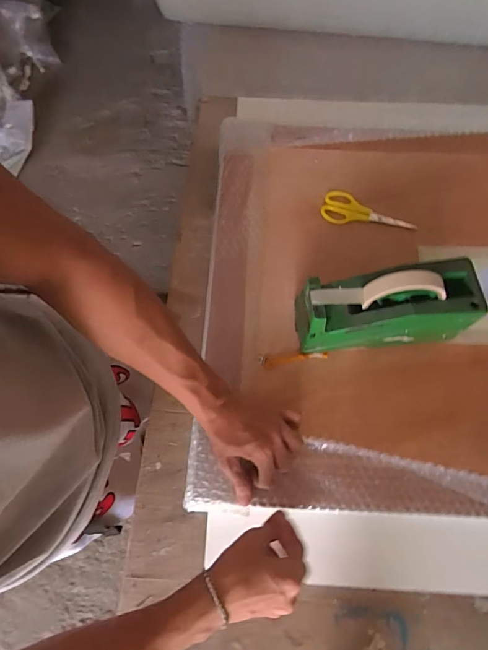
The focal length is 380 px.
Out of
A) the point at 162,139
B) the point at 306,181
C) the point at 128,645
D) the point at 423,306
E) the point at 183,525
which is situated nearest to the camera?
the point at 128,645

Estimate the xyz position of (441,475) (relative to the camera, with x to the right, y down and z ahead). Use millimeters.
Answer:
(229, 174, 434)

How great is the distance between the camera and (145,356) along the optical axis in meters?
0.36

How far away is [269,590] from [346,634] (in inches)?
7.03

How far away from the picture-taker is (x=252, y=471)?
17.31 inches

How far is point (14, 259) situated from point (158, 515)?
371mm

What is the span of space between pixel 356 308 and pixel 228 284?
20.5cm

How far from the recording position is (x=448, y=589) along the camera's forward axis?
44.5 centimetres

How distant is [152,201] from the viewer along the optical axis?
167.6cm

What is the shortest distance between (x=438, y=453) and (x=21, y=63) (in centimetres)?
255.6

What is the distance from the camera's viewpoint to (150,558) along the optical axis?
1.503 ft

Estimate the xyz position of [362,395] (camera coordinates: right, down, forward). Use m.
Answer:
(0.154, 0.092, 0.488)

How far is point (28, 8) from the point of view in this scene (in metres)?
1.89

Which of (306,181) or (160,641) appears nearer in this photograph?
(160,641)

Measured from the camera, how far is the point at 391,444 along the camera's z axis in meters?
0.47

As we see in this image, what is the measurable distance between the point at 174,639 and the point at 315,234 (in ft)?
1.66

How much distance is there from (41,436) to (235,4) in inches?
32.36

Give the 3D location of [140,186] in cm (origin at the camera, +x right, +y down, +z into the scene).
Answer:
(-47.4, -63.6, 172.8)

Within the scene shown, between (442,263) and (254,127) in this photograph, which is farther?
(254,127)

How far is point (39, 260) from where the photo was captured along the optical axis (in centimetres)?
24.9

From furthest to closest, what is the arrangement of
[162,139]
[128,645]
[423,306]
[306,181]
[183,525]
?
[162,139] > [306,181] > [183,525] > [423,306] > [128,645]

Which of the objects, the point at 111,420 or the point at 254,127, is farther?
the point at 254,127

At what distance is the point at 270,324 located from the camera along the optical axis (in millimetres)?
526
